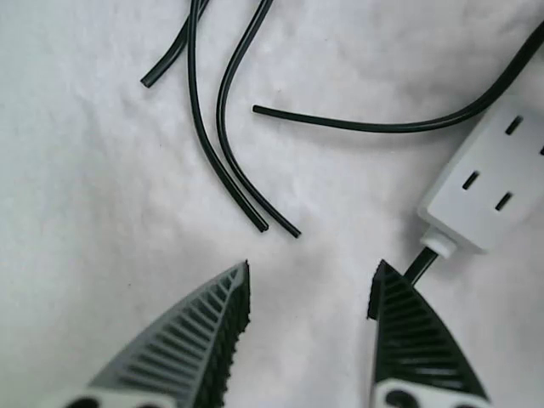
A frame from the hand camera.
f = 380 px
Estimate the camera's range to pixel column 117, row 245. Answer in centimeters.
17.9 centimeters
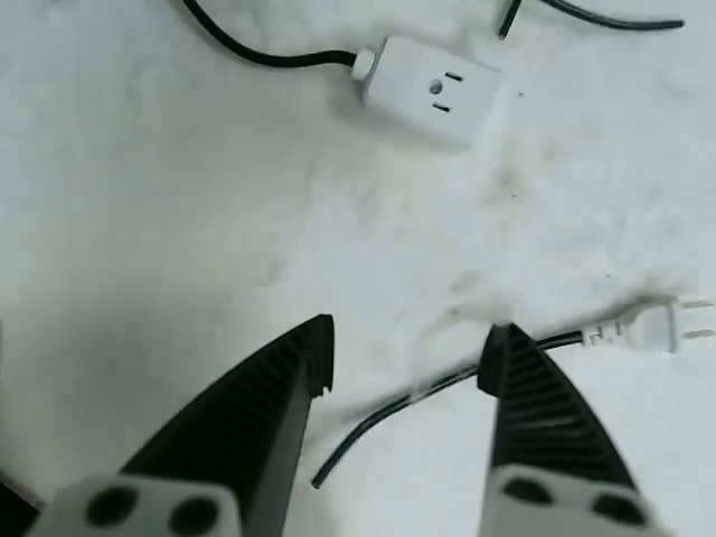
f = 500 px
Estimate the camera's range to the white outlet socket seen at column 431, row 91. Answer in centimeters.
18.5 centimeters
